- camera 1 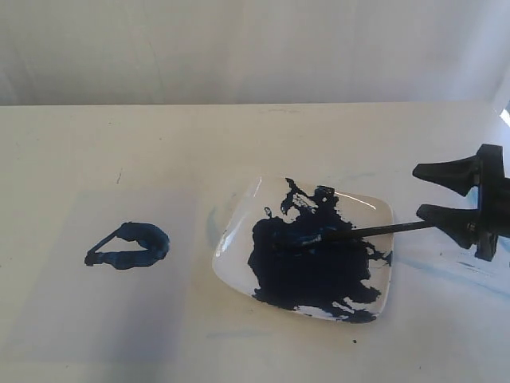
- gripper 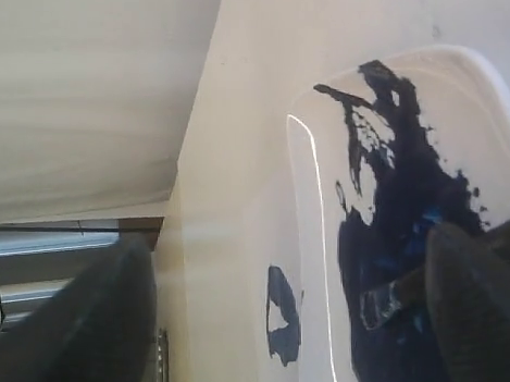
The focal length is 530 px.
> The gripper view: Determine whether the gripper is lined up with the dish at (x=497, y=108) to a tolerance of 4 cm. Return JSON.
{"value": false}
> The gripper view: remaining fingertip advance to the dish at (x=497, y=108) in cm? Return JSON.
{"value_cm": 8.5}
